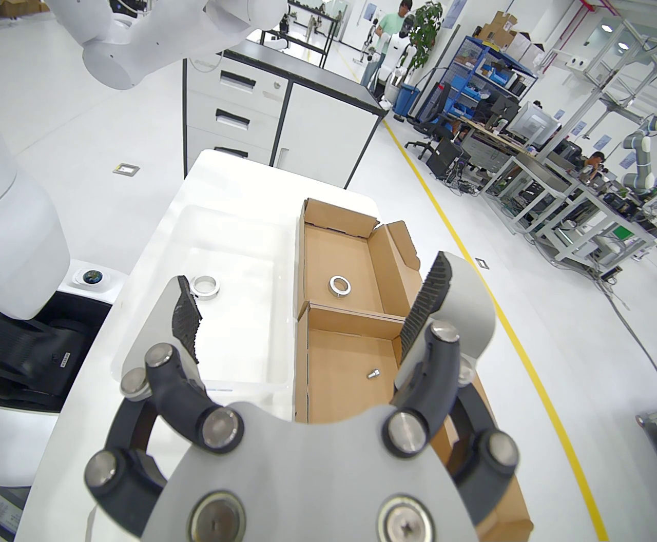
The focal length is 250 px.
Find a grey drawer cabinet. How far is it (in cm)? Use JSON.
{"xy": [241, 118], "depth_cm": 98.2}
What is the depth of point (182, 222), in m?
0.455
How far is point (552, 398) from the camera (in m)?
1.509
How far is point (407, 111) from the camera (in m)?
4.754
